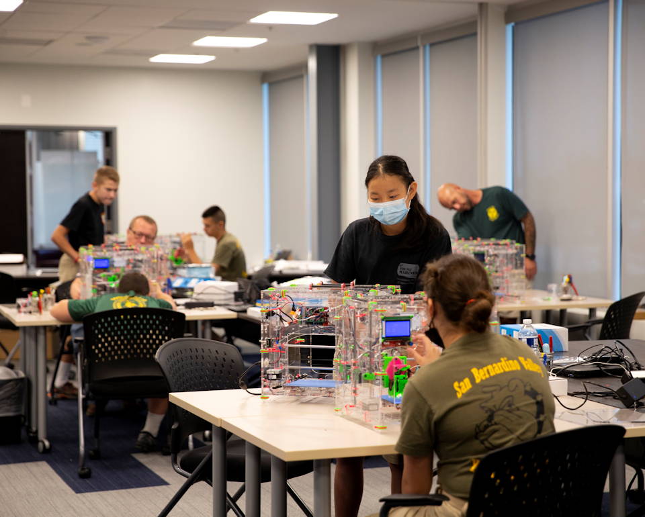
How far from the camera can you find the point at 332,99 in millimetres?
9117

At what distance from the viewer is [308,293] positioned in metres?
2.95

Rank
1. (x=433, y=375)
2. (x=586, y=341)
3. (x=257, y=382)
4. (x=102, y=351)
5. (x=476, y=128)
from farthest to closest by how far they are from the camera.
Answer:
(x=476, y=128) > (x=257, y=382) > (x=102, y=351) > (x=586, y=341) > (x=433, y=375)

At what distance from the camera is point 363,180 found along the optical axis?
8.89 metres

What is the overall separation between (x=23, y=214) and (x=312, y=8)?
15.5ft

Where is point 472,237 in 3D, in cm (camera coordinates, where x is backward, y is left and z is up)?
(-668, -113, 16)

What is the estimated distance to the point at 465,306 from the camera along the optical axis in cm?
217

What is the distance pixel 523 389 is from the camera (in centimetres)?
215

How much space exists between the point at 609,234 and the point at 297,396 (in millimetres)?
4155

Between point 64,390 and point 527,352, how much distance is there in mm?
4845

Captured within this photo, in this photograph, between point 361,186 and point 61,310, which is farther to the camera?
point 361,186

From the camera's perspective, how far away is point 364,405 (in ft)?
8.39

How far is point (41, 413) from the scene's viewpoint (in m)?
5.01

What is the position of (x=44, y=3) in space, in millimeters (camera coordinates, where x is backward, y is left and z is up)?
(-6820, 2141, 1965)

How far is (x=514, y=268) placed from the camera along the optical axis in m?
5.94

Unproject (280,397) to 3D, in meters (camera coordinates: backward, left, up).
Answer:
(-2.92, 0.14, -0.46)

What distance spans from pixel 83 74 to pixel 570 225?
600 centimetres

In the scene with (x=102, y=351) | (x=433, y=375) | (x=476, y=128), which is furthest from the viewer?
(x=476, y=128)

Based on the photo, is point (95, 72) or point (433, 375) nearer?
point (433, 375)

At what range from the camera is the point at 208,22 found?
25.2 ft

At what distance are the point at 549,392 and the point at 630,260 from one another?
14.4ft

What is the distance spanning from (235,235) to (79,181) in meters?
2.08

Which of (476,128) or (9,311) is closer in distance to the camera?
(9,311)
